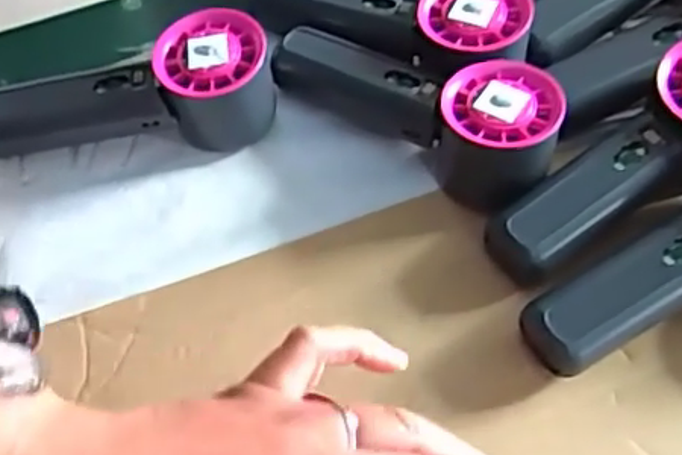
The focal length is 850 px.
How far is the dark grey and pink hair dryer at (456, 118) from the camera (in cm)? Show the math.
Endpoints: (275, 76), (564, 122)
True size ~ 15.2 cm
Size in pixels = sqrt((564 - 275)**2 + (122 - 76)**2) = 293 px
Distance from the camera = focal length * true size / size in pixels = 850 * 15.2 / 293 = 44.1 cm
